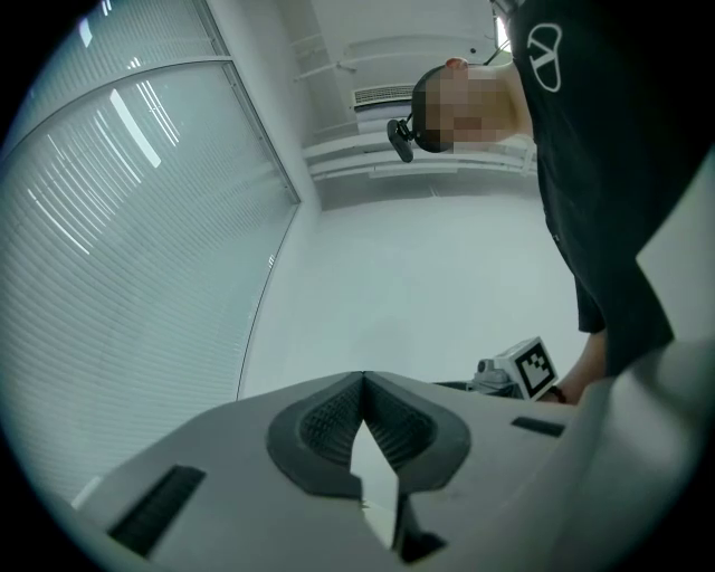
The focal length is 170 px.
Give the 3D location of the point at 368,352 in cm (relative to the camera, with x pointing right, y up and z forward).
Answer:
(5.0, -33.4, 82.6)

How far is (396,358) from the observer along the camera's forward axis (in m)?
0.783

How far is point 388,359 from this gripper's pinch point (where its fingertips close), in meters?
0.758

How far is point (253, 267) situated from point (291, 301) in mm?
335

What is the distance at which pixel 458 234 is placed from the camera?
104.3cm

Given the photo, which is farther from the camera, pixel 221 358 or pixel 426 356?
pixel 426 356

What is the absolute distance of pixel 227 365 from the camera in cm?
57.5

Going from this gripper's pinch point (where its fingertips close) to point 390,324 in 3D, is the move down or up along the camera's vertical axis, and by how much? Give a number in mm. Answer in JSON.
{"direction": "down", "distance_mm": 145}

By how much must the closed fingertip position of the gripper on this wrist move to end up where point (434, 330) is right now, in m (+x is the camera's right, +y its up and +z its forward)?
(0.379, -0.167, 0.695)

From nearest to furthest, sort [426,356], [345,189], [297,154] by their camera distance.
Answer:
[426,356] → [297,154] → [345,189]

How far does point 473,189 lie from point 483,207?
271mm

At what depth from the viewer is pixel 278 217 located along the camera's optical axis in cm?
97.5

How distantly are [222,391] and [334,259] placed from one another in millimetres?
982

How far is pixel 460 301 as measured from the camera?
33.04 inches

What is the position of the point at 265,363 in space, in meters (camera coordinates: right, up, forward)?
(-0.484, -0.399, 0.769)

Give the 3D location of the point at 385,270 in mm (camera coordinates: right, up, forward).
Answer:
(171, 101, 1029)

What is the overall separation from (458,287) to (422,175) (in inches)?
50.16

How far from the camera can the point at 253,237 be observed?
0.774 meters

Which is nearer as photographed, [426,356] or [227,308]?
[227,308]

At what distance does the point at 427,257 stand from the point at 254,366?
114.5 cm

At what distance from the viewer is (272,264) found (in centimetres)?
90.3

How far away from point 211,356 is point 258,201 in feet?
2.653

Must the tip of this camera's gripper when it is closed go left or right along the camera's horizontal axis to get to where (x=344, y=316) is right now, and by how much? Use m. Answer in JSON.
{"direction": "left", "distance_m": 0.086}

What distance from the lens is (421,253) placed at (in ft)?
3.397

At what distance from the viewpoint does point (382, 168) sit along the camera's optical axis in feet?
3.944

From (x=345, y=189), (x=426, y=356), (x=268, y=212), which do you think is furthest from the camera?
(x=345, y=189)

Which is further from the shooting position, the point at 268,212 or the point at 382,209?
the point at 382,209
